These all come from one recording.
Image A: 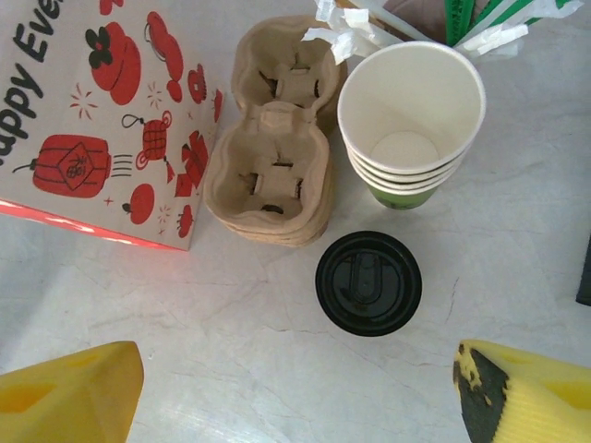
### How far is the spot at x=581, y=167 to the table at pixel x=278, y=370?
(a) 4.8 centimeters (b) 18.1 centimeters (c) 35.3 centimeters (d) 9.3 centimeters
c

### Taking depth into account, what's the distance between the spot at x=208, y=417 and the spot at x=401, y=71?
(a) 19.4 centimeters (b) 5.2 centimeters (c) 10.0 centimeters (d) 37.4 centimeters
d

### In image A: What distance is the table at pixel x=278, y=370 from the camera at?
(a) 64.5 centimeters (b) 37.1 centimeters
b

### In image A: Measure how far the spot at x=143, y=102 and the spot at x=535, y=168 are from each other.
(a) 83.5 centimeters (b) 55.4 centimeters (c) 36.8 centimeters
c

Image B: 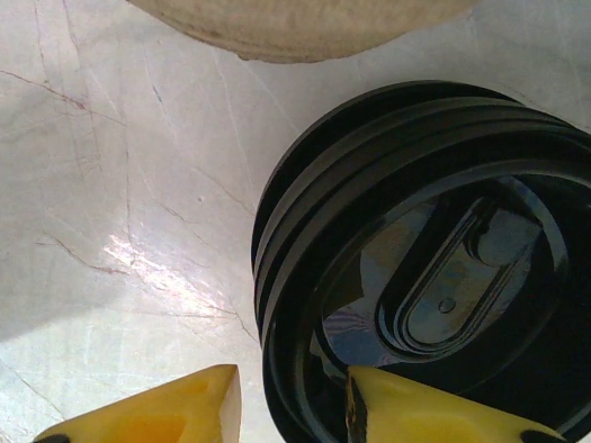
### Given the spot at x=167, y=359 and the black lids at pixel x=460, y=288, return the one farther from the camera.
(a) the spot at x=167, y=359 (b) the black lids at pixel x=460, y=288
a

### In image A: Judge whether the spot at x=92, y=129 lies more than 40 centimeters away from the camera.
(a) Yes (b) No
b

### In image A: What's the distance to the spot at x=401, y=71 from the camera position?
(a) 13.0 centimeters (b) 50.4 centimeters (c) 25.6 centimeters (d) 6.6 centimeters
c

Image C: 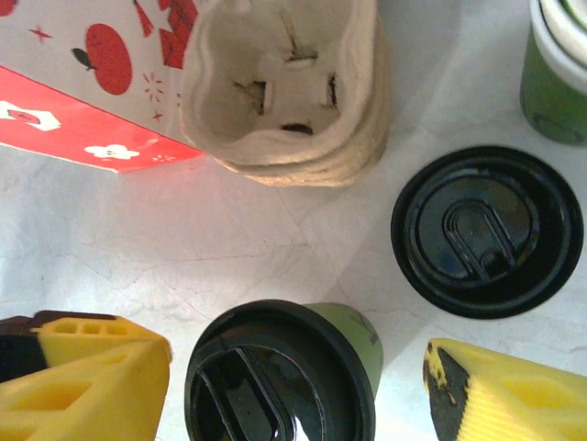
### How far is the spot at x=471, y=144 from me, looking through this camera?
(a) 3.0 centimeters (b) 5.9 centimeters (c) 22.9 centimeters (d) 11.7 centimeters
c

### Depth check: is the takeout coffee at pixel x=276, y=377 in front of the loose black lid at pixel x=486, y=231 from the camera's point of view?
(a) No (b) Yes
b

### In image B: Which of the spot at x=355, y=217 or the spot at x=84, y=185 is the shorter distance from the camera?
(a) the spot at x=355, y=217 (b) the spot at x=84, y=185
a

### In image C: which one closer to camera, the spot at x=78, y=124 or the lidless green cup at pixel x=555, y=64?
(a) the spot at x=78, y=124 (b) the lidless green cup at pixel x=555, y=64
b

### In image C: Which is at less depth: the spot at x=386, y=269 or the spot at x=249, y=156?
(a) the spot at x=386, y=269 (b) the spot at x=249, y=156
b

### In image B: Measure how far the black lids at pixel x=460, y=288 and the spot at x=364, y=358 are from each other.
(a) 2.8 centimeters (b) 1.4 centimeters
a

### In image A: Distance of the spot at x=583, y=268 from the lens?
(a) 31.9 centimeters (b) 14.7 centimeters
a

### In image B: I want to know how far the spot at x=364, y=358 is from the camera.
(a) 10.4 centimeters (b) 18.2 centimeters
a

